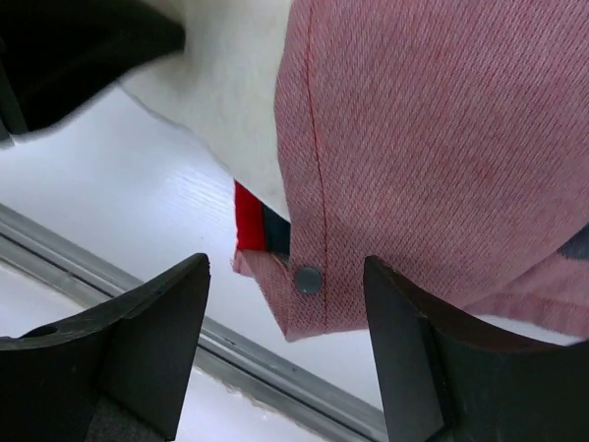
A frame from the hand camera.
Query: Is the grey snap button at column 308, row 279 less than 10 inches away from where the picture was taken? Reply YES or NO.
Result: YES
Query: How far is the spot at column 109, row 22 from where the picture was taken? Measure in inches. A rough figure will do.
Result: 6
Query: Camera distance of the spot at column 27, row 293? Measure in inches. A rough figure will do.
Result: 13
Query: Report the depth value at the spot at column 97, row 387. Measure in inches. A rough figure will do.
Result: 3
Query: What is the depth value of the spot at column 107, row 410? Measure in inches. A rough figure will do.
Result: 3
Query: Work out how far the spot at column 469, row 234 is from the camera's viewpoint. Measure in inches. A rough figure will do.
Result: 6
